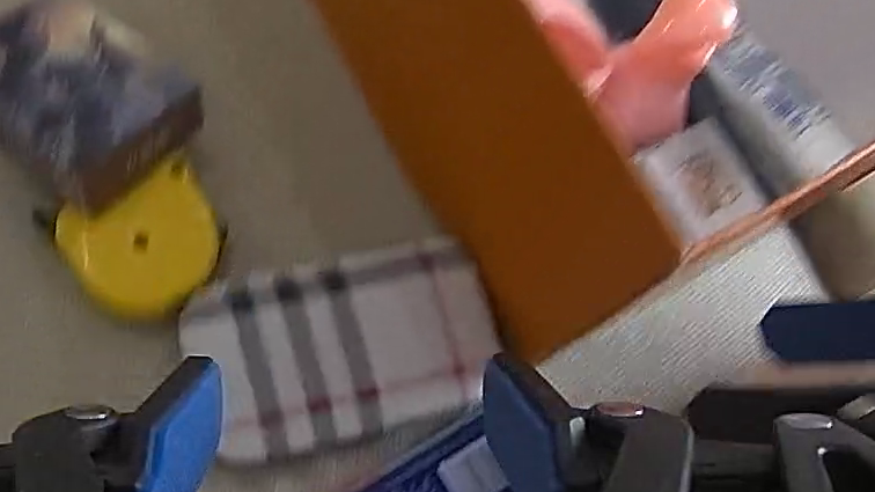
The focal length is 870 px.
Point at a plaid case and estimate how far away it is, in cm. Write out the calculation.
Position in the image: (337, 346)
Edges: (320, 264), (362, 439)
Apparent span = √((362 - 320)² + (439 - 264)²) = 180 px
True span ≈ 6.1 cm
Distance from the camera = focal length × true span / apparent span = 870 × 6.1 / 180 = 29.5 cm
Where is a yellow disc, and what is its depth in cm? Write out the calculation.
Position in the image: (140, 254)
Edges: (76, 278), (217, 217)
Apparent span = √((217 - 76)² + (278 - 217)²) = 154 px
True span ≈ 5.3 cm
Distance from the camera = focal length × true span / apparent span = 870 × 5.3 / 154 = 29.9 cm
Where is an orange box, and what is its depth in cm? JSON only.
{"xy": [441, 45], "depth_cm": 28.8}
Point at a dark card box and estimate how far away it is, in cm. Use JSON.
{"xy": [76, 92], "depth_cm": 28.9}
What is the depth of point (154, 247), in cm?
28.8
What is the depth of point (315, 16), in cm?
36.7
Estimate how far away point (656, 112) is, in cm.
31.2
